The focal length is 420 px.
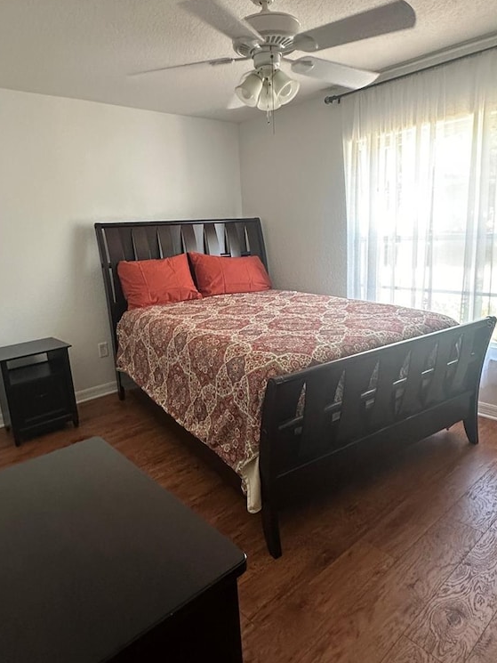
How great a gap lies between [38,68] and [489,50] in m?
2.66

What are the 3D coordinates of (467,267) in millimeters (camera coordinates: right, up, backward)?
(1412, 415, -2694)

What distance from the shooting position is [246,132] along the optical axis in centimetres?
406

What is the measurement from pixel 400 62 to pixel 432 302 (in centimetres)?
162

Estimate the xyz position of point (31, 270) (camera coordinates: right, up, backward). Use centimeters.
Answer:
(-161, 46, -309)

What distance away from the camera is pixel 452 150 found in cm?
265

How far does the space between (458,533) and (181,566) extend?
5.36 ft

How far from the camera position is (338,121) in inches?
129

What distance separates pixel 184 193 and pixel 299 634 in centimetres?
342

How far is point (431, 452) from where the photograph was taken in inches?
96.0

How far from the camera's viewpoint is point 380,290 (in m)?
3.22

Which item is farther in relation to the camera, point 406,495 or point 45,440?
point 45,440

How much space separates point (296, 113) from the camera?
3.58 m

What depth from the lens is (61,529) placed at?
0.75 metres

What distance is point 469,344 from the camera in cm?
226

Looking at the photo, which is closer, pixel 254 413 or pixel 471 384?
pixel 254 413

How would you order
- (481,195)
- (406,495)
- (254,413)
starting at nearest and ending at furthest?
(254,413) < (406,495) < (481,195)

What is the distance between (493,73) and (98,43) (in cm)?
224

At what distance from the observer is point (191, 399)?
2.26 m

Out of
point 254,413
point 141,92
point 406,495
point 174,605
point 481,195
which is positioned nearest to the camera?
point 174,605

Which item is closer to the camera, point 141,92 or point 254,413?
point 254,413

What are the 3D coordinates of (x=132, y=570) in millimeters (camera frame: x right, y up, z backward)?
(-175, -362, -640)

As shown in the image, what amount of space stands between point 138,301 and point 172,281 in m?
0.31
